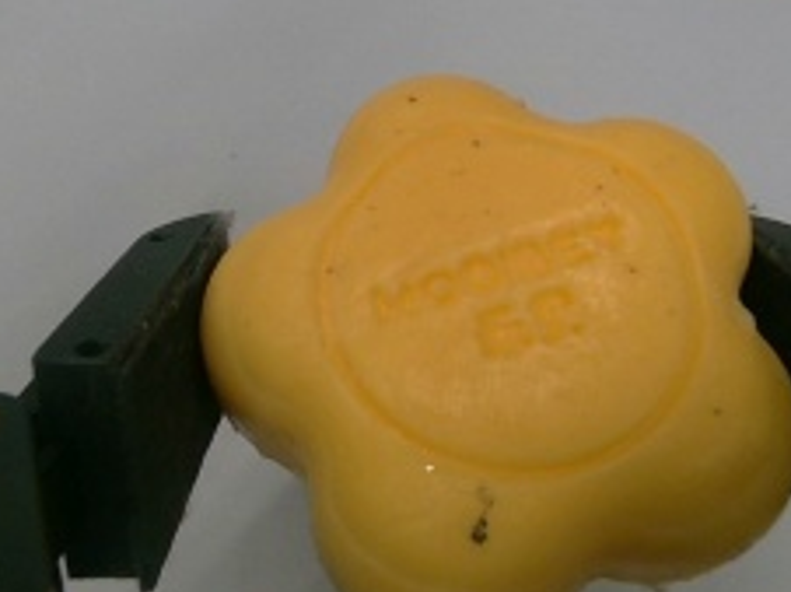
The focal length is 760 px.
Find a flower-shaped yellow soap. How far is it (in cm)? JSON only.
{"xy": [491, 359], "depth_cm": 6.9}
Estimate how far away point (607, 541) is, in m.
0.067
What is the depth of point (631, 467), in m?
0.066
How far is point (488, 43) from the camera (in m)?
0.179
